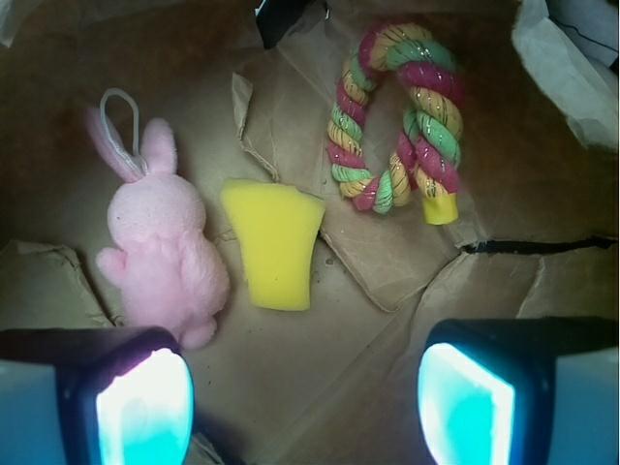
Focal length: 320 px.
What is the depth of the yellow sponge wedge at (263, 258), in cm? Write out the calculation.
Physical span ≈ 5.4 cm
Edge pixels: (256, 305), (275, 184)
Span in pixels = √((275 - 256)² + (305 - 184)²) = 122 px
Distance from the camera = focal length · physical span / span in pixels = 320 · 5.4 / 122 = 14.2 cm
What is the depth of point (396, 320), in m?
0.165
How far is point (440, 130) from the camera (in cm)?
11.3
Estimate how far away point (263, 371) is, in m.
0.155
